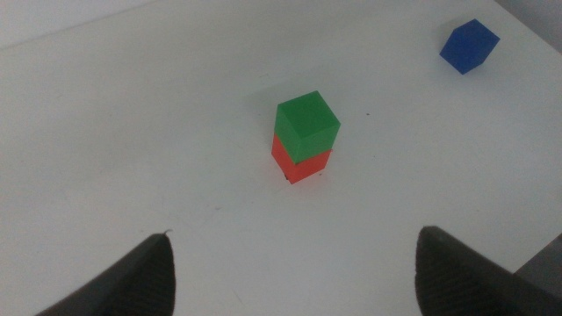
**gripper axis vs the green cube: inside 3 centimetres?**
No.

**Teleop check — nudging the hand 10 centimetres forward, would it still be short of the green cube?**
Yes.

